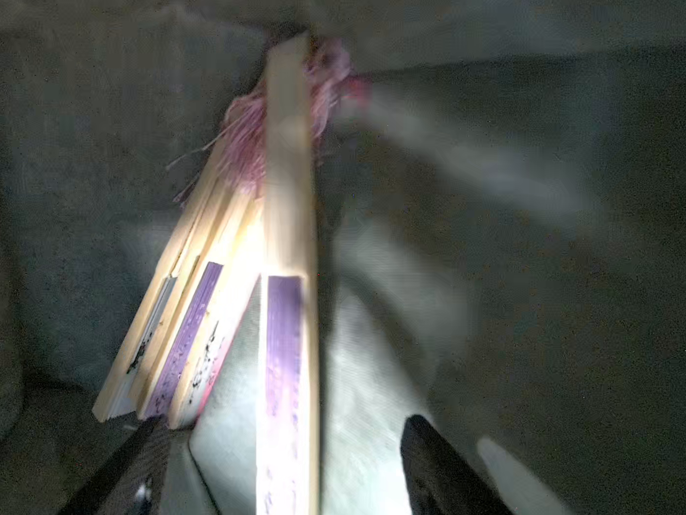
Q1. How big is the depth gap between the spot at pixel (x=232, y=317) and the spot at pixel (x=477, y=488) (metres)? Just the number.
A1. 0.107

Q2. Estimate the camera's range to the spot at pixel (x=97, y=462). (Unit: metres) Just the number.
A2. 0.182

Q3. I'd like the distance from the camera to the spot at pixel (x=144, y=442). (Unit: metres) Just the number.
A3. 0.074

Q4. Is the spot at pixel (x=409, y=446) nearer than 0.07 metres to the camera or not? True or false?
A4. false

Q5. need distance the spot at pixel (x=97, y=462) to the spot at pixel (x=232, y=317)
(Unit: metres) Just the number.
A5. 0.122

Q6. What's the length of the vector from the spot at pixel (x=477, y=488) to the spot at pixel (x=409, y=446) (metres)? Just the number.
A6. 0.026

